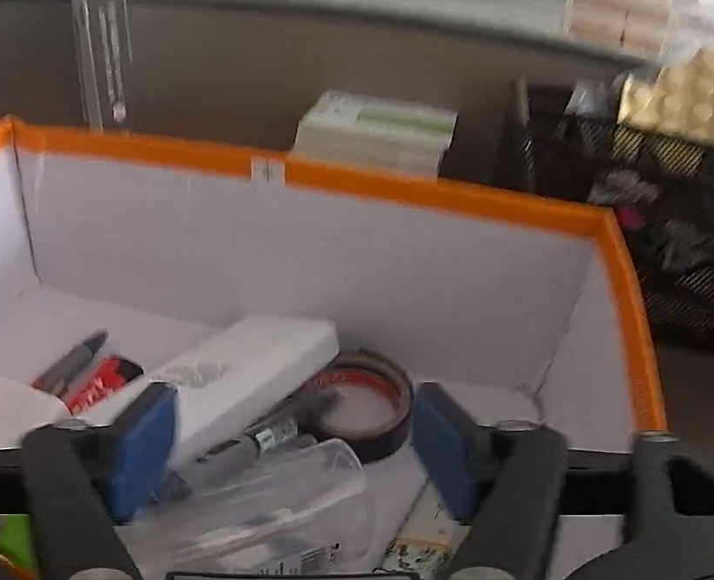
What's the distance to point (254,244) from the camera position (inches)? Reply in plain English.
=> Point (254,244) lies at roughly 11 inches from the camera.
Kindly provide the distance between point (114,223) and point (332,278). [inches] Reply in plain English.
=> Between point (114,223) and point (332,278), the distance is 4 inches.
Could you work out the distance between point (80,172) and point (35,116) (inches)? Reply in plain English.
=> The 3D distance between point (80,172) and point (35,116) comes to 10 inches.
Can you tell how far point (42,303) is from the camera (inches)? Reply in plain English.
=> The depth of point (42,303) is 13 inches.
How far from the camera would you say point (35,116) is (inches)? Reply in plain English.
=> The distance from the camera to point (35,116) is 19 inches.
